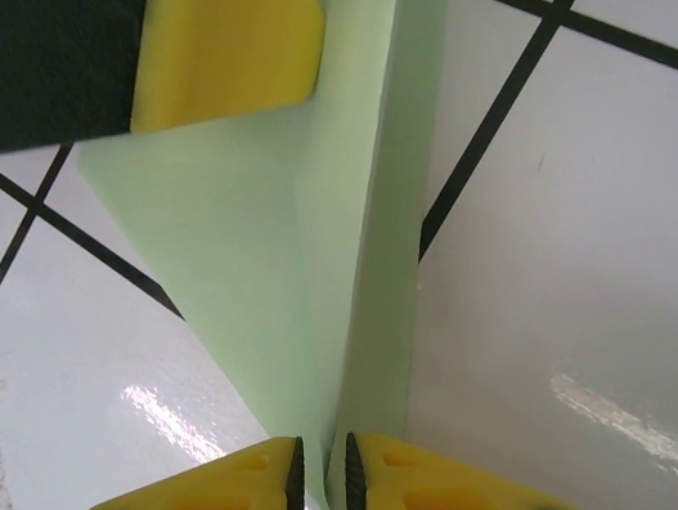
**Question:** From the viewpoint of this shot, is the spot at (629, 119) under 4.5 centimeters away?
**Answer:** Nope

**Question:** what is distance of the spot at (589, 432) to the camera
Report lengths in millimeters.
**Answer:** 102

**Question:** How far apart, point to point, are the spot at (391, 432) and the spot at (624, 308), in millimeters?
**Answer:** 53

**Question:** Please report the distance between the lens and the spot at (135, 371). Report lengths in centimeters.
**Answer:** 12.8

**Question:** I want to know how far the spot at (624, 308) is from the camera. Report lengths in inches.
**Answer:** 4.0

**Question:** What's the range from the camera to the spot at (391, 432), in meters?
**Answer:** 0.108

